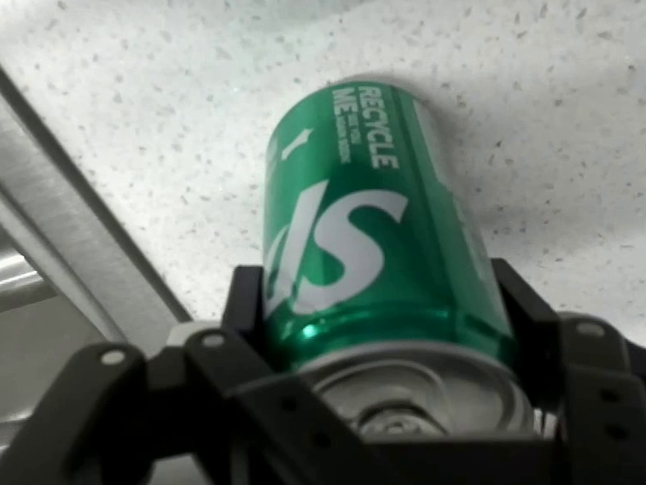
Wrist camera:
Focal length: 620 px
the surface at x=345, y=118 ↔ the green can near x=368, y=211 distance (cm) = 4.0
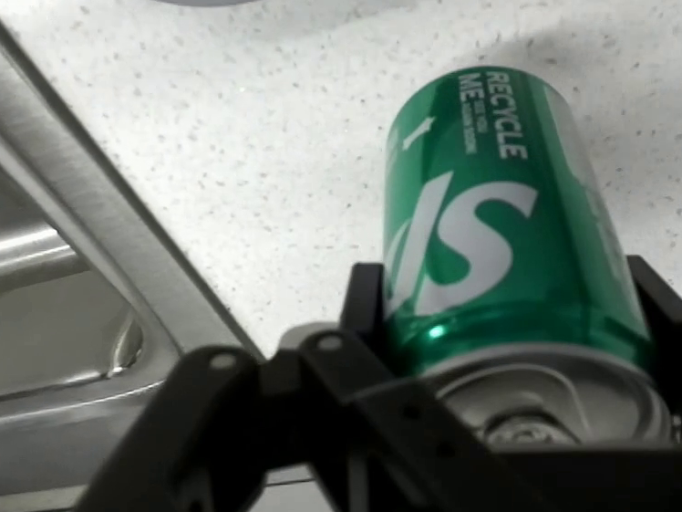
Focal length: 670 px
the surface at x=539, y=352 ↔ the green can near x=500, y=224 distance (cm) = 3.0
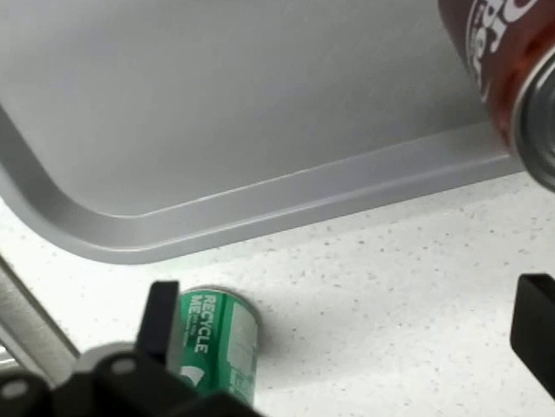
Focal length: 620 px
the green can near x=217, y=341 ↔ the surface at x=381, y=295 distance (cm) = 9.5
